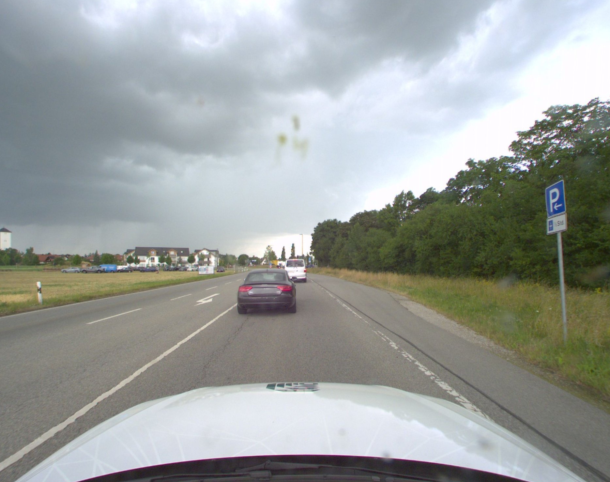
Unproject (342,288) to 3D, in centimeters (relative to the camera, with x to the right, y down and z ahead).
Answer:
(227, 299, 2004)

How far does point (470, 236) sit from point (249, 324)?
59.2ft

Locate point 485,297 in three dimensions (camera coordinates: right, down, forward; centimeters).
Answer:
(763, 242, 1382)

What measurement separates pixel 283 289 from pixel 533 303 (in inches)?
328

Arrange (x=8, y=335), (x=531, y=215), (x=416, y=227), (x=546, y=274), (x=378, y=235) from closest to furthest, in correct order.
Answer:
(x=8, y=335) < (x=546, y=274) < (x=531, y=215) < (x=416, y=227) < (x=378, y=235)

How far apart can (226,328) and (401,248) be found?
93.8 feet

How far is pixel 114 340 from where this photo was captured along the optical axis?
6.28 meters

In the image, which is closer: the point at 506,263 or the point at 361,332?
the point at 361,332

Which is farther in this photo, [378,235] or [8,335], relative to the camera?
[378,235]

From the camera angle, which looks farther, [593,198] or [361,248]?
[361,248]

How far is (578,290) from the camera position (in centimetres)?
1354

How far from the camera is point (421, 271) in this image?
96.2ft

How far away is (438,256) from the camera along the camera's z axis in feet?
86.8

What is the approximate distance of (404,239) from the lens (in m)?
29.6

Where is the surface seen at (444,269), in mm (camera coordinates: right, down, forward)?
(10602, 2246, 24913)

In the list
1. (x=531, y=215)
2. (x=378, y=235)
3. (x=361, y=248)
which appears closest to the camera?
(x=531, y=215)

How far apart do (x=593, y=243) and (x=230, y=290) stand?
18.0m

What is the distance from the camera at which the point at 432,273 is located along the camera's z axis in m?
29.5

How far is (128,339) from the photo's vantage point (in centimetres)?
639

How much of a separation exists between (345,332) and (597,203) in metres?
13.5

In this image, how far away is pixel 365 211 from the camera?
72.9 metres

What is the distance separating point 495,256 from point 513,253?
1244mm

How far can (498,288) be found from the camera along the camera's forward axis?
1636 cm
